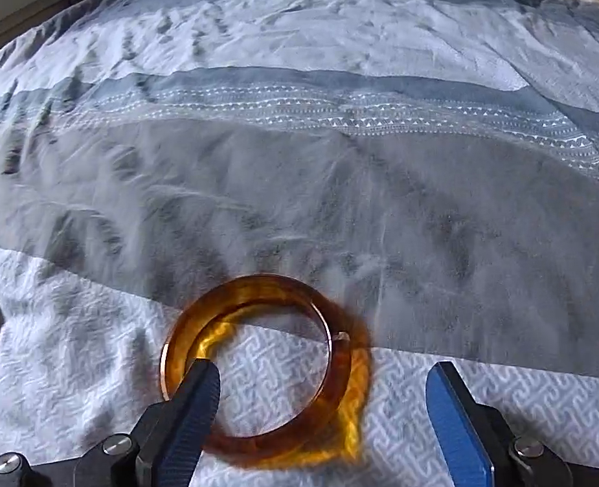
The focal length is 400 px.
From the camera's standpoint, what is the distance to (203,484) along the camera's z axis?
0.382 ft

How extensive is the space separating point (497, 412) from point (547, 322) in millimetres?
73

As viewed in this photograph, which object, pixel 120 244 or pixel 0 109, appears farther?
pixel 0 109

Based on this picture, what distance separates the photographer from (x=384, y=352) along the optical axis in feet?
0.464

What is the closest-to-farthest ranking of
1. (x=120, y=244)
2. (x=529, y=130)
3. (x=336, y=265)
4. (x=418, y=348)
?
1. (x=418, y=348)
2. (x=336, y=265)
3. (x=120, y=244)
4. (x=529, y=130)

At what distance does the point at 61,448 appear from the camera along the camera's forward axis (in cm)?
12.7

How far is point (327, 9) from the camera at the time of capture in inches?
19.18

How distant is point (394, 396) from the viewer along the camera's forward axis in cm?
12.9

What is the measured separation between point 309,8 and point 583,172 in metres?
0.445

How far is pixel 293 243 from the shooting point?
185 millimetres

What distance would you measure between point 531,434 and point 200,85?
351 mm

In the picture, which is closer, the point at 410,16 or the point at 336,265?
the point at 336,265

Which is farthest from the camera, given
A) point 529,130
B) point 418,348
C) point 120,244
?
point 529,130

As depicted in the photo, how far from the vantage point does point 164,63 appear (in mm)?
401

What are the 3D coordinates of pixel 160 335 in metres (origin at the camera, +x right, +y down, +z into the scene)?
(-0.059, 0.039, 0.160)

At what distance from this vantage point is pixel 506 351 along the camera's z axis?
0.432 ft

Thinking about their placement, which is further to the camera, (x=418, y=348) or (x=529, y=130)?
(x=529, y=130)

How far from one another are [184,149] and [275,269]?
0.417 feet

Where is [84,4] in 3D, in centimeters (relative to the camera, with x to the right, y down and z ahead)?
(-63.0, -69.6, 88.4)

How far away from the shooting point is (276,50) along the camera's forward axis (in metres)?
0.382

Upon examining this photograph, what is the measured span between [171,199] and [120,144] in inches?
3.98

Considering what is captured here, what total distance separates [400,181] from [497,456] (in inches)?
6.28

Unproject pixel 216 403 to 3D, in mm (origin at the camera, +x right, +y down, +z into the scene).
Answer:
(-25, 48, 111)
